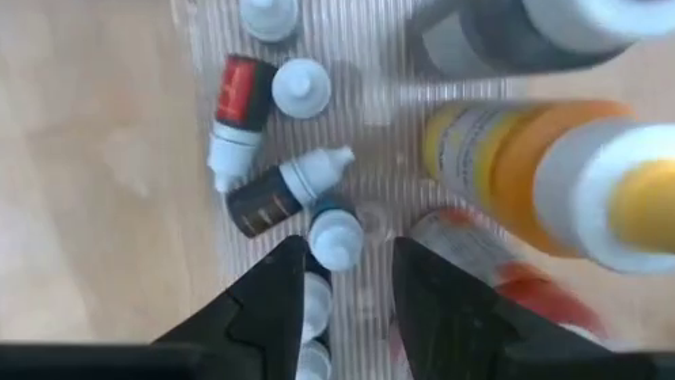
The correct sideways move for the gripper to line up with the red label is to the left.
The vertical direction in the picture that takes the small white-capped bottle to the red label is up.
